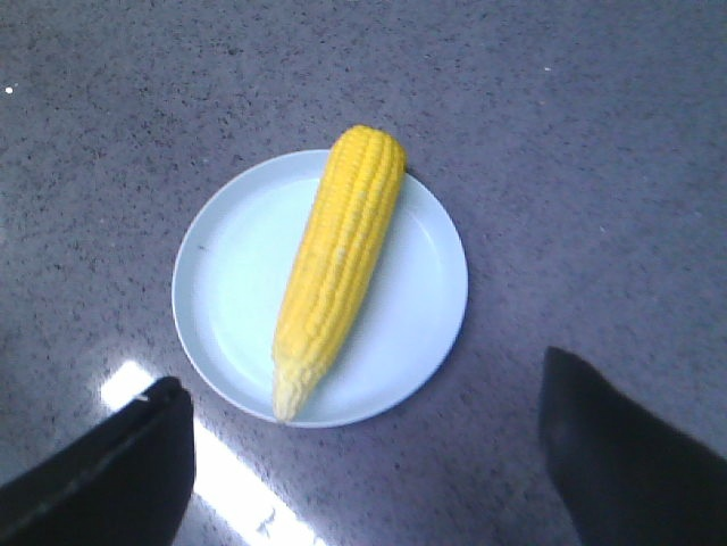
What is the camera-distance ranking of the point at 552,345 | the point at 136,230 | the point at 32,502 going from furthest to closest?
the point at 136,230 → the point at 552,345 → the point at 32,502

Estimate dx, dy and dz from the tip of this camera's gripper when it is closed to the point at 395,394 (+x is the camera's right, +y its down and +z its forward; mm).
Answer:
(18, 47, 213)

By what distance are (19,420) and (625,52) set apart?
490 millimetres

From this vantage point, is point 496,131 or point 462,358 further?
point 496,131

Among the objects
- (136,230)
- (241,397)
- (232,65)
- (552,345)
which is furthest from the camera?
(232,65)

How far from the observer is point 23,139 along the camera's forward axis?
41.1 centimetres

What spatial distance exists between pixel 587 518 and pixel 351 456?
251mm

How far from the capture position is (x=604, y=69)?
425 mm

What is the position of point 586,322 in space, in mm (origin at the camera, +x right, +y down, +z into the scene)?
(145, 40, 360)

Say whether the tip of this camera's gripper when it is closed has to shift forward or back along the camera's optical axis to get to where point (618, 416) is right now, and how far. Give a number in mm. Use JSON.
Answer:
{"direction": "back", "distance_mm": 27}

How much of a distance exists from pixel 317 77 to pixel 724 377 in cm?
34.2

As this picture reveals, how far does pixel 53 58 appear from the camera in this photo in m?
0.436

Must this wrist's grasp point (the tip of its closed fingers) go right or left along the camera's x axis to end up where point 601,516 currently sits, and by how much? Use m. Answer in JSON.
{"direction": "right", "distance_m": 0.037}

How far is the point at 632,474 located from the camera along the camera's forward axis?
0.273 feet

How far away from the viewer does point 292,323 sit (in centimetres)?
31.5

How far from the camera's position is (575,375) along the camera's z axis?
0.106m

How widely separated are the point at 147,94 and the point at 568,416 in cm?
40.6

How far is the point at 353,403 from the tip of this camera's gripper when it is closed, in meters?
0.224

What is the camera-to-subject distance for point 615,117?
411 millimetres

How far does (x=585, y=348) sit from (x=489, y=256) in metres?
0.083

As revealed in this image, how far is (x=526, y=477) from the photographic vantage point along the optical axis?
0.329 metres

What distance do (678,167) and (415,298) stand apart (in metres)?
0.212

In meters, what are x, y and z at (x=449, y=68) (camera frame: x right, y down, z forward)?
(0.068, -0.145, 0.429)

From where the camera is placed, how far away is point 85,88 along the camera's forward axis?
1.398ft

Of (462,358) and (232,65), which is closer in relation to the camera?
(462,358)

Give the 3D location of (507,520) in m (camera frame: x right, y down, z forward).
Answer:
(0.084, 0.148, 0.322)

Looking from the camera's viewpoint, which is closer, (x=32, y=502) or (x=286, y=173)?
(x=32, y=502)
